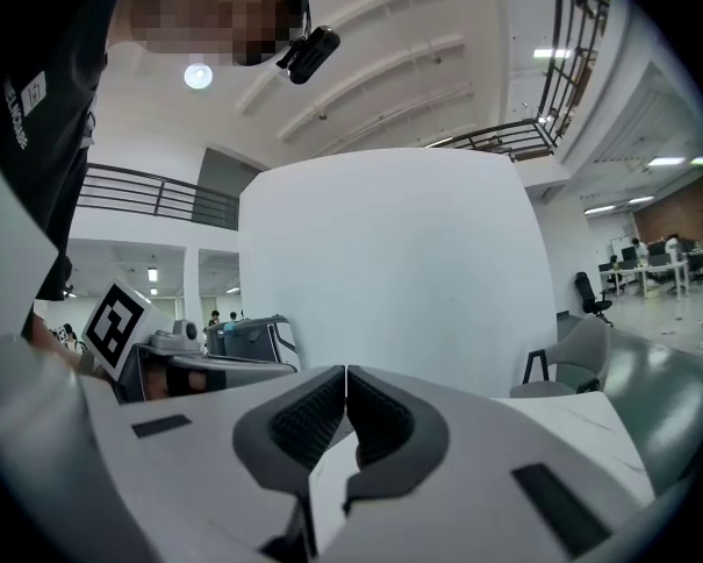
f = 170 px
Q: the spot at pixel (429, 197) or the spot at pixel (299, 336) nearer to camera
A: spot at pixel (429, 197)
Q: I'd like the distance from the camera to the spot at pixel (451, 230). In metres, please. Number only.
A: 1.2
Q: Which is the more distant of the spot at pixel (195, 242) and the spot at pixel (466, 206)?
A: spot at pixel (195, 242)
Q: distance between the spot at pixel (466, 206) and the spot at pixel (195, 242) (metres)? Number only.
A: 3.7
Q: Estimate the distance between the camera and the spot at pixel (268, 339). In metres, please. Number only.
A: 1.6
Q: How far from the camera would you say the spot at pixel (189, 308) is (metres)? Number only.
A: 2.2
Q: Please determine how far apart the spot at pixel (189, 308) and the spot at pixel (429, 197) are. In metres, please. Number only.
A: 3.5
